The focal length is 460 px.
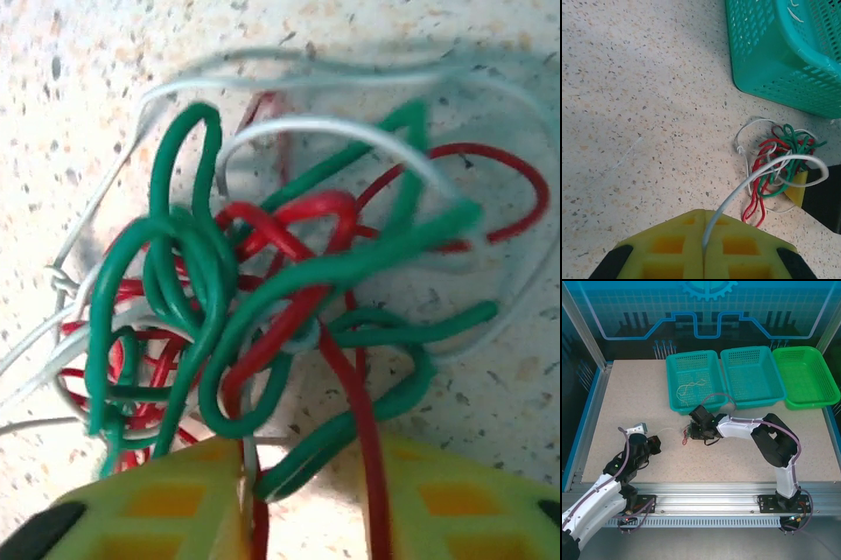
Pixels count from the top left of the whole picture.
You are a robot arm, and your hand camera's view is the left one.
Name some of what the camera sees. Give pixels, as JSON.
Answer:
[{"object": "cables", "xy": [276, 292]}]

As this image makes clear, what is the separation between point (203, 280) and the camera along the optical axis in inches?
3.19

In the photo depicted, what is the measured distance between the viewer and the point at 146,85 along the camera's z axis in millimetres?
111

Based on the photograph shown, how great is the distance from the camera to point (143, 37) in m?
0.110

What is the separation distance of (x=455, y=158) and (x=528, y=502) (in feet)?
0.192

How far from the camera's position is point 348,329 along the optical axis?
0.301 feet

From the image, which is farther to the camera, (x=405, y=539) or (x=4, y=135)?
(x=4, y=135)

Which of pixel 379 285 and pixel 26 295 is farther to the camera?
pixel 26 295

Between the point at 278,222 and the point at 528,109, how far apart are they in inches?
1.91

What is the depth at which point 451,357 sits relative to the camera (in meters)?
0.087

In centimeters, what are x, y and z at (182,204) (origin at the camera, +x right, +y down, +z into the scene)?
(-2.3, -1.8, 10.9)

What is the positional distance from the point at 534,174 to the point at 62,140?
0.113 meters

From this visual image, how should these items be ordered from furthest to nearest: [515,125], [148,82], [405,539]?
[148,82]
[515,125]
[405,539]

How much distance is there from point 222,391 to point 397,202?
46mm

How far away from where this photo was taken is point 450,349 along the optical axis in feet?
0.287

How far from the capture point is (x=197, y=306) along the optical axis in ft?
0.278

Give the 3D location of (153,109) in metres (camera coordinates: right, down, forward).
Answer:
(-0.030, -0.041, 0.111)

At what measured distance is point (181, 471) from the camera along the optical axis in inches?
2.90
